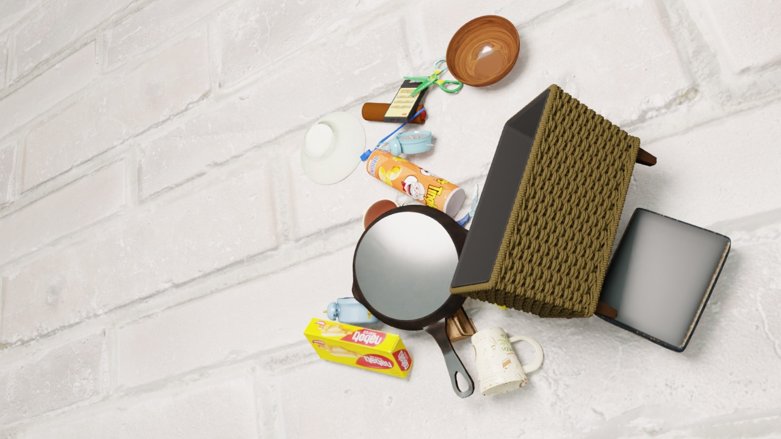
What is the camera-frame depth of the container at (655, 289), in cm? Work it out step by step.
Opposite edges: (683, 221), (635, 334)
Real size across the view ≈ 19.1 cm
Apparent size = sqrt((683 - 635)^2 + (334 - 221)^2) = 123 px
Focal length ≈ 560 px
Depth = focal length * real size / apparent size = 560 * 19.1 / 123 = 87.0 cm
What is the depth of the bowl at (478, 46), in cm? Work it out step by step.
Opposite edges: (446, 51), (519, 51)
Real size across the view ≈ 14.5 cm
Apparent size = 519 - 446 = 73 px
Depth = focal length * real size / apparent size = 560 * 14.5 / 73 = 111.2 cm
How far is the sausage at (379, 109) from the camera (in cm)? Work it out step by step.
Opposite edges: (361, 112), (426, 114)
Real size across the view ≈ 14.0 cm
Apparent size = sqrt((426 - 361)^2 + (114 - 112)^2) = 65 px
Depth = focal length * real size / apparent size = 560 * 14.0 / 65 = 120.6 cm
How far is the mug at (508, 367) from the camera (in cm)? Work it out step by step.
Opposite edges: (475, 361), (543, 361)
Real size across the view ≈ 11.7 cm
Apparent size = 543 - 475 = 68 px
Depth = focal length * real size / apparent size = 560 * 11.7 / 68 = 96.4 cm
